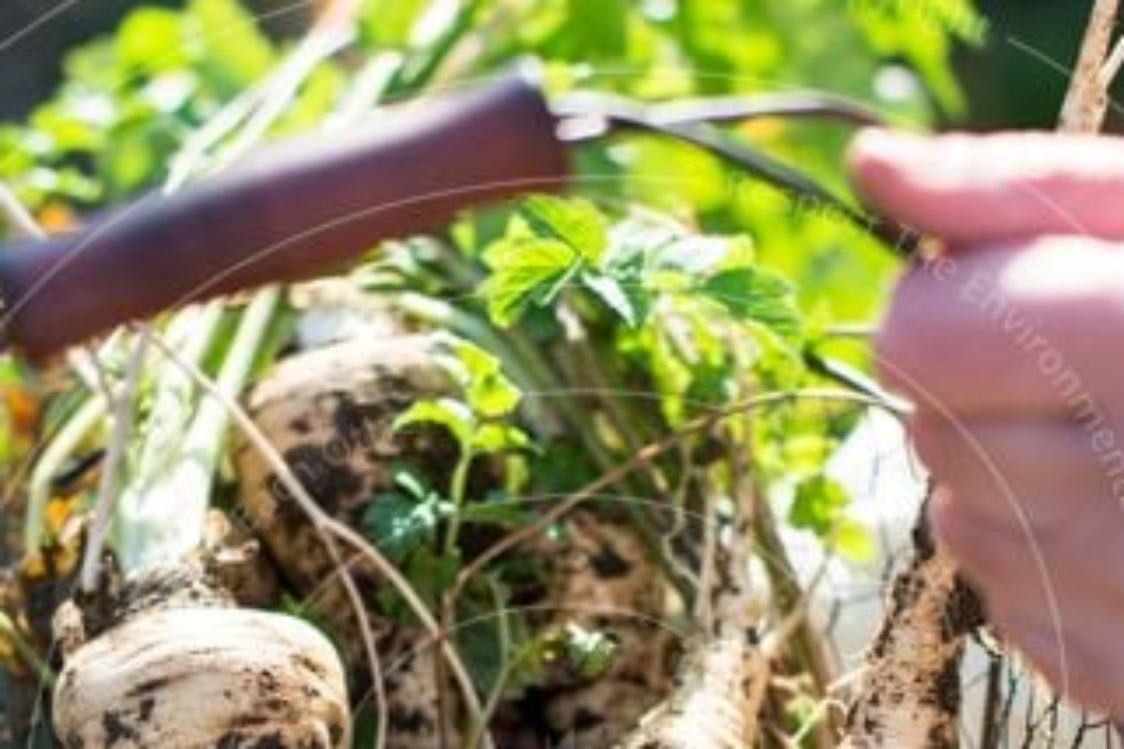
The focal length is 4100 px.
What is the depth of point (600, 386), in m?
0.824
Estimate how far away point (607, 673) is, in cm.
83.0
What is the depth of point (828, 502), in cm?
82.0
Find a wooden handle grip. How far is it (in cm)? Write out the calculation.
Location: (285, 211)
Edge pixels: (5, 309), (551, 120)
Size in pixels = √((551 − 5)² + (309 − 120)²) = 578 px
Real size ≈ 10.3 cm
Distance = focal length × real size / size in pixels = 4100 × 10.3 / 578 = 73.1 cm
